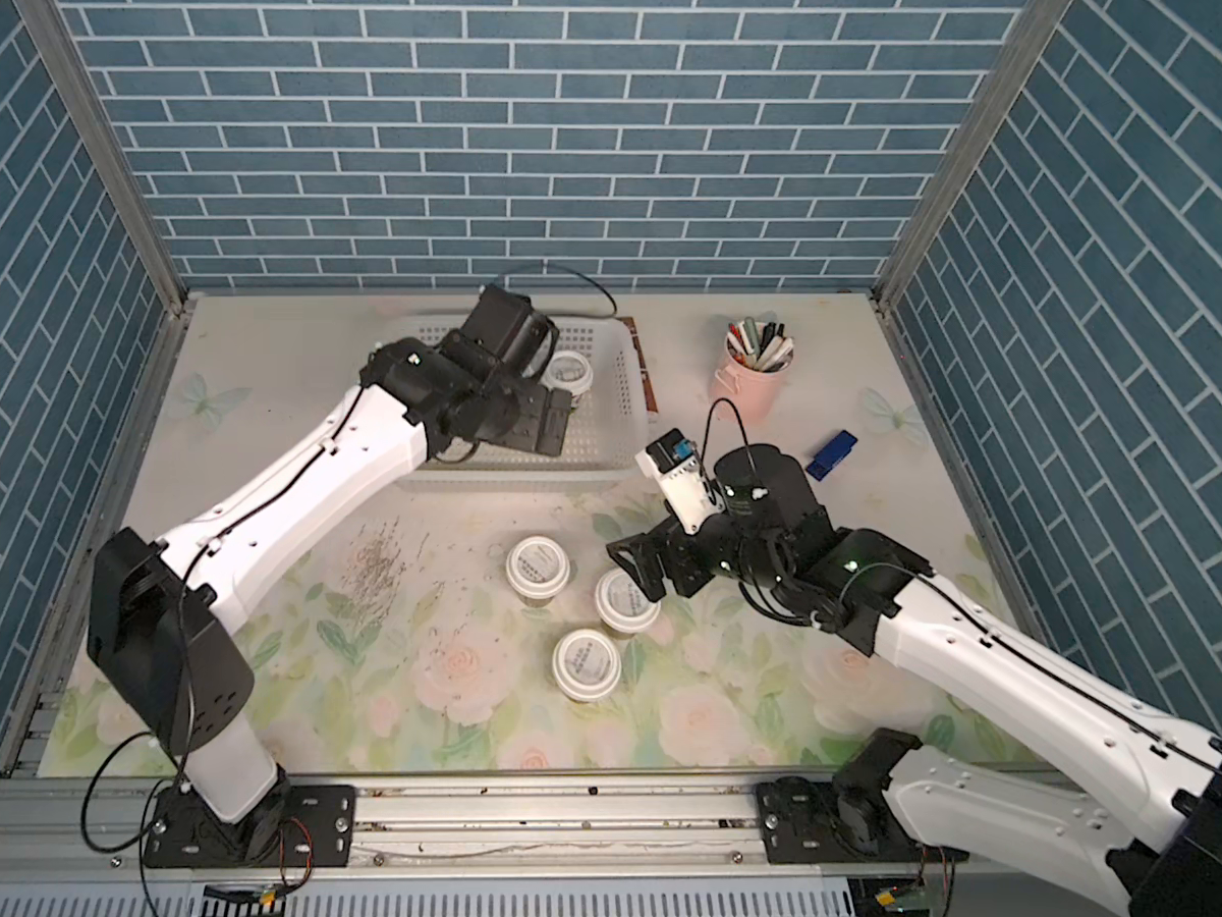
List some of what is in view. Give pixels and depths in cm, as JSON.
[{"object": "yogurt cup", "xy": [536, 570], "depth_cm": 86.3}, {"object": "yogurt cup bottom", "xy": [587, 663], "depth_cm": 79.3}, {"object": "red chopsticks packet", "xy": [650, 391], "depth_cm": 109.1}, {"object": "pens in holder", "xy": [763, 345], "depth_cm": 103.9}, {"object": "blue clip", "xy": [829, 456], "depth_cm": 101.0}]
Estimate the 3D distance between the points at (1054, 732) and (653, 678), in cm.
44.7
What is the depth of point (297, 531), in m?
0.479
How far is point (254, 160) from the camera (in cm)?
107.2
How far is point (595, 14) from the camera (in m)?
0.916
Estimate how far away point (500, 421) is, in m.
0.661
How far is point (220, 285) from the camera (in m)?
1.266
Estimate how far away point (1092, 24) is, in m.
0.849
